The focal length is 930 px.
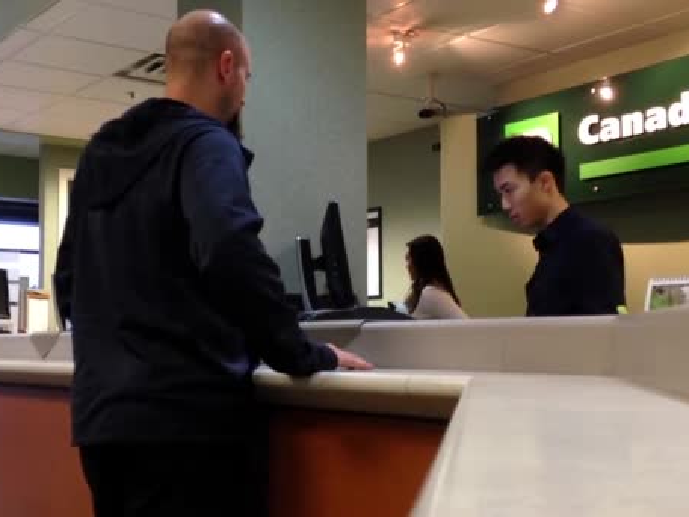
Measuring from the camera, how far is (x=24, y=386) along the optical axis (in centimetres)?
210

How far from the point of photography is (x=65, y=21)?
484 cm

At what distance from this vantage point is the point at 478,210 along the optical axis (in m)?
6.04

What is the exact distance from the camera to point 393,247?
25.3 feet

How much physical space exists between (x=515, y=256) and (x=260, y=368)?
4547mm

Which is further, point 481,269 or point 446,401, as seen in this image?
point 481,269

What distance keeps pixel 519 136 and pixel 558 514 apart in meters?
2.10

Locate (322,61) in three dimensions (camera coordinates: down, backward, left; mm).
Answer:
(-662, -3116, 74)

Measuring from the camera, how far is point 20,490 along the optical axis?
2.14 m

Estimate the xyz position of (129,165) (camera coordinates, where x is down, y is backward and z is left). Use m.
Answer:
(-0.14, -1.42, 0.33)

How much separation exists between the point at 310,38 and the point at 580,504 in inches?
113

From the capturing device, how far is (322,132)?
10.1 ft

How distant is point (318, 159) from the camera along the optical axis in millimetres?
3046

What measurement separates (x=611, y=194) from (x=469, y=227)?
1165 millimetres

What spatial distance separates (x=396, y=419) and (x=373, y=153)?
6730 mm

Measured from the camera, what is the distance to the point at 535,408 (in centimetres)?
72

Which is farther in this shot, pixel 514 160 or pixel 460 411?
pixel 514 160

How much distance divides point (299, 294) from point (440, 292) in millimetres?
1401

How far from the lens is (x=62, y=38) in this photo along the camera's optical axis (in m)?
5.11

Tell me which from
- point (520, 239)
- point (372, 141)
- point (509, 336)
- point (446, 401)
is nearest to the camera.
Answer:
point (446, 401)

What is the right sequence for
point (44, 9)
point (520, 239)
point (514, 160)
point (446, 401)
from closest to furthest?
point (446, 401), point (514, 160), point (44, 9), point (520, 239)

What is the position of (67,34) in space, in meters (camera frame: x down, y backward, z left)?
(-1.23, -5.04, 1.52)

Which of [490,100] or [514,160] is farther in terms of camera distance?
[490,100]
